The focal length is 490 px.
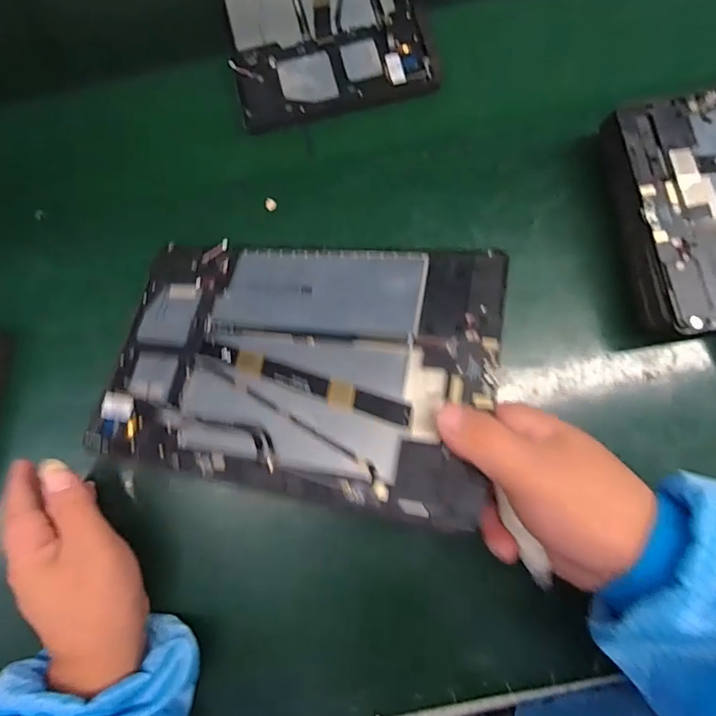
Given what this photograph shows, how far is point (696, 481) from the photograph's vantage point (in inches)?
8.74

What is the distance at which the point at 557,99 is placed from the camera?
0.39 metres

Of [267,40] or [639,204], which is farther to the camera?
[267,40]

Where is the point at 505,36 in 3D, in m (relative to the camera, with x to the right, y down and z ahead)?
(0.119, -0.262, 0.401)

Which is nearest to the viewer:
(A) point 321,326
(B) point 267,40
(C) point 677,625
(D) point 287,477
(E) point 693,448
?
(C) point 677,625

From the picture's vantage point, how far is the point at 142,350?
1.064 ft

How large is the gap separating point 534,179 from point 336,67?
178mm

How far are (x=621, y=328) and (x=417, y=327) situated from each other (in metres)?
0.16

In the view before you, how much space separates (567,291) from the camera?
0.36 m

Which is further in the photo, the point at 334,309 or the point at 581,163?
the point at 581,163

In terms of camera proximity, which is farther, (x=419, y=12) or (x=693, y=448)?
(x=419, y=12)

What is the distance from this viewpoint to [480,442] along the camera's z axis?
23.5 cm

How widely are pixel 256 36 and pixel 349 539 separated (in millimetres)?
393

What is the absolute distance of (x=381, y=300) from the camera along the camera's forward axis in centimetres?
29.3

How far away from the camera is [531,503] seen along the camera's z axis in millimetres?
228

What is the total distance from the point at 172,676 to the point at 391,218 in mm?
323

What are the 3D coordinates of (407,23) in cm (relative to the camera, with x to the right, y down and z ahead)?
(3.8, -26.5, 38.6)

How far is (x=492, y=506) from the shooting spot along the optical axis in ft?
0.85

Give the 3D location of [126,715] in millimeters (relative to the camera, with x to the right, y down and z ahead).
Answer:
(-122, 187, 259)

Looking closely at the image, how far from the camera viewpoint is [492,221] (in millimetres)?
367

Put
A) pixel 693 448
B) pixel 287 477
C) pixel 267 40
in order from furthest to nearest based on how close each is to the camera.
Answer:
pixel 267 40, pixel 693 448, pixel 287 477

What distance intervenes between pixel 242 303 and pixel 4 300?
0.609 feet

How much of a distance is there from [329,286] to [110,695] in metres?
0.25
